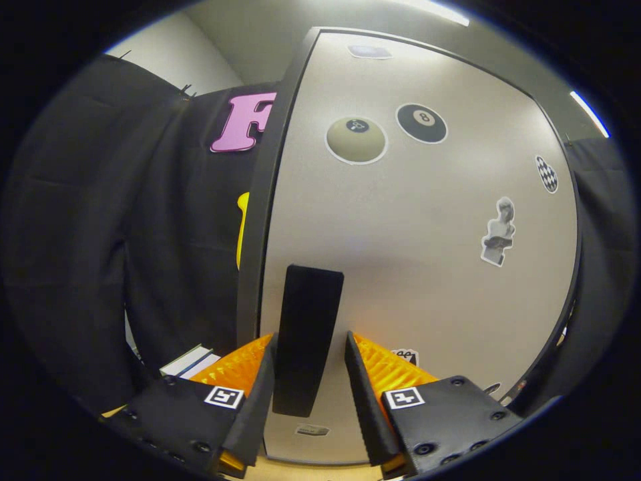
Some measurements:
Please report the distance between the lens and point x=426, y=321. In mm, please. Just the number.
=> 148
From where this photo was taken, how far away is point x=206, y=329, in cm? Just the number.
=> 56.6
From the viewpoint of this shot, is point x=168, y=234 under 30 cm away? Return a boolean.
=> false
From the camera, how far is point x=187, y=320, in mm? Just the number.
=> 570
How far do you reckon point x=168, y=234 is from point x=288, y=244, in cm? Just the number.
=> 65.5
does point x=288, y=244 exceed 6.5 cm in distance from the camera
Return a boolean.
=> true
